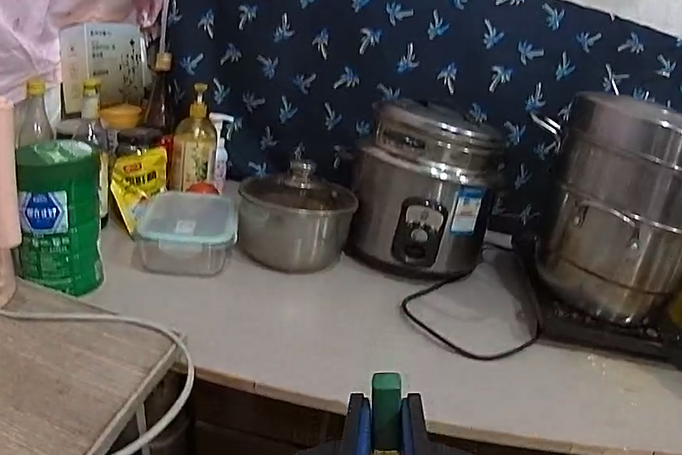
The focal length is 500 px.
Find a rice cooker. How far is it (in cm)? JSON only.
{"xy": [425, 189], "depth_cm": 73.4}
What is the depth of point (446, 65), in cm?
91.1
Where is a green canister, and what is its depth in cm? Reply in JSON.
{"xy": [59, 213], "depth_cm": 49.7}
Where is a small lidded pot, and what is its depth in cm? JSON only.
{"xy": [295, 221], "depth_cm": 71.7}
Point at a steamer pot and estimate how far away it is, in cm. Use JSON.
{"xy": [636, 205], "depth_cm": 62.2}
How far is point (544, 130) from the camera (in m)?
0.956
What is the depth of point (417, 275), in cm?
79.6
